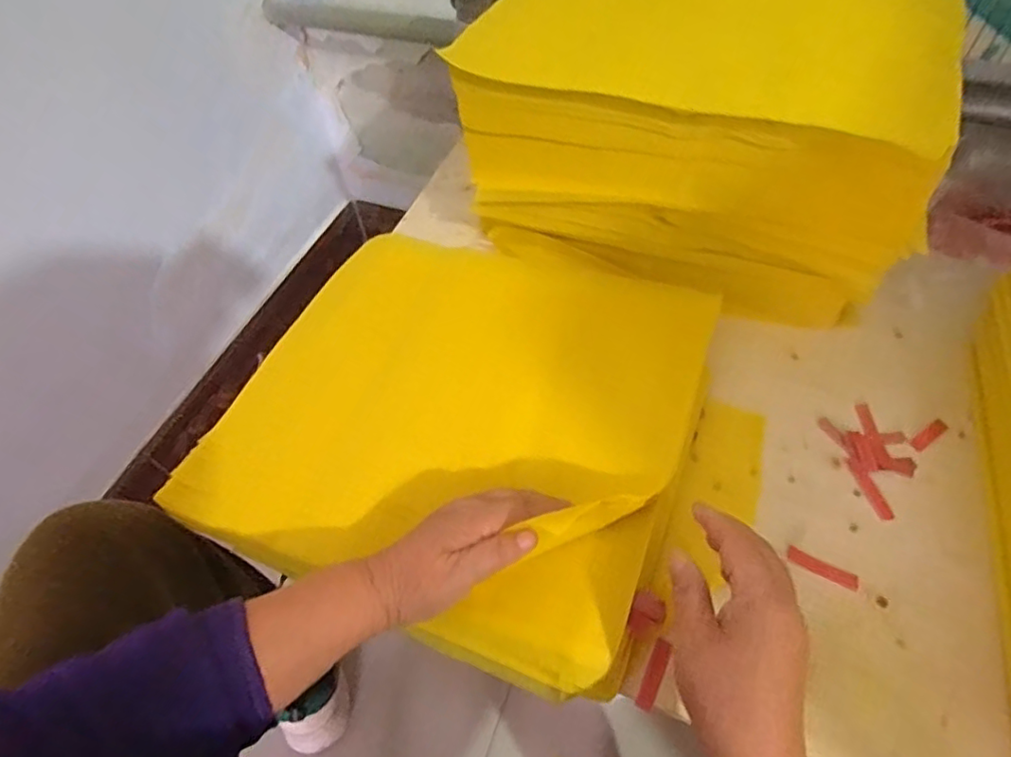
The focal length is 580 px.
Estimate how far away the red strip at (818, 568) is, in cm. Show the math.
Edges: (786, 551), (859, 586)
Actual size ≈ 5.7 cm
Size in pixels = √((859 - 786)² + (586 - 551)²) = 81 px
Depth = focal length · actual size / size in pixels = 580 · 5.7 / 81 = 40.8 cm
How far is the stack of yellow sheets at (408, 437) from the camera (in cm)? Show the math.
Edges: (155, 495), (617, 652)
Actual size ≈ 40.9 cm
Size in pixels = √((617 - 155)² + (652 - 495)²) = 488 px
Depth = focal length · actual size / size in pixels = 580 · 40.9 / 488 = 48.6 cm
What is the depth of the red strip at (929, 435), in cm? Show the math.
Edges: (912, 448), (943, 422)
Actual size ≈ 3.3 cm
Size in pixels = √((943 - 912)² + (448 - 422)²) = 40 px
Depth = focal length · actual size / size in pixels = 580 · 3.3 / 40 = 47.9 cm
